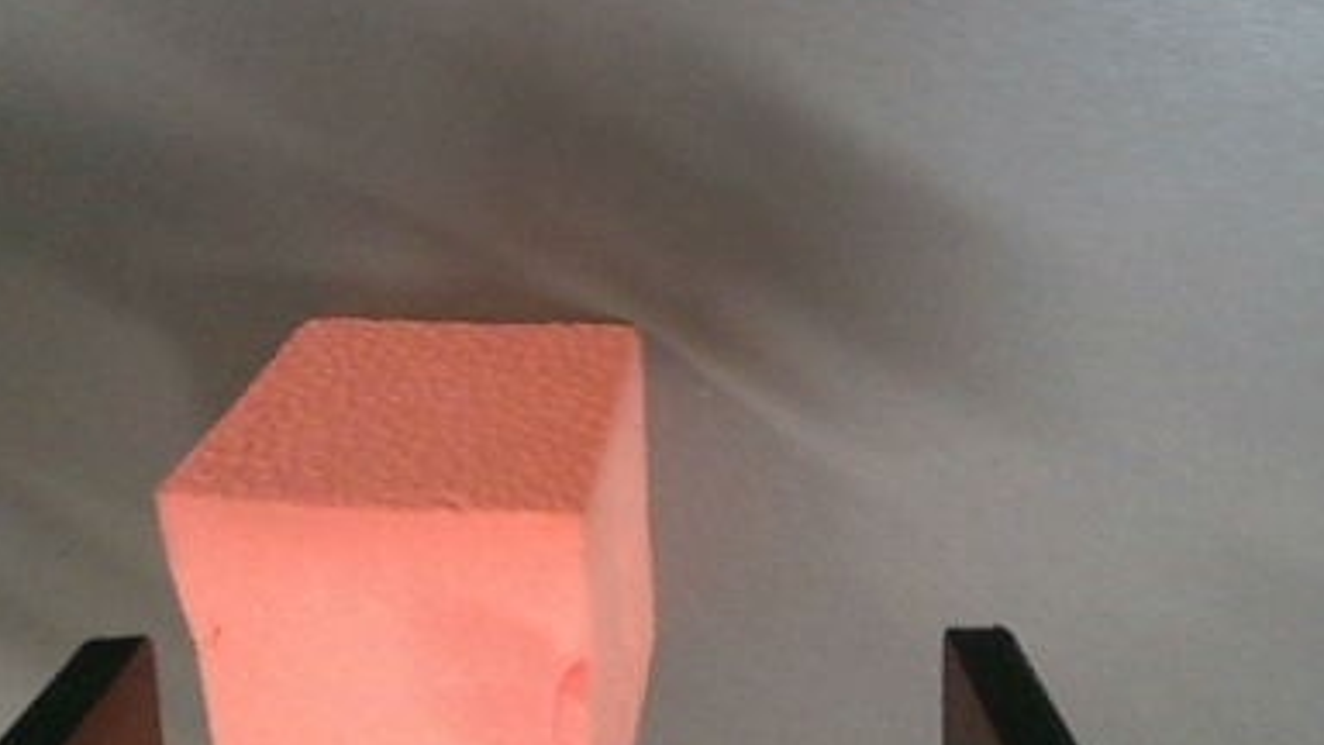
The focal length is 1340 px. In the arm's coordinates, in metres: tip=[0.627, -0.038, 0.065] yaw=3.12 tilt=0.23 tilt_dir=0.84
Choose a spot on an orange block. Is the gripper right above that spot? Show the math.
Orange block: at (418, 598)
Going straight down, the gripper lands at: (555, 666)
Gap right in the image ~ -0.017 m
Gap up in the image ~ 0.009 m
Image right, in the arm's axes = (cos(yaw), sin(yaw)) = (cos(3.12), sin(3.12)) = (-1.000, 0.022)
Image up, in the arm's axes = (-sin(yaw), cos(yaw)) = (-0.022, -1.000)
Move = gap right * image right + gap up * image up = -0.017 * (-1.000, 0.022) + 0.009 * (-0.022, -1.000) = (0.017, -0.009) m
Goal = tip + move = (0.627, -0.038) + (0.017, -0.009) = (0.644, -0.047) m
Length of the move = sqrt(0.017**2 + (-0.009)**2) = 0.019 m
Lined up (within 0.02 m)? 0.019 < 0.02, so yes
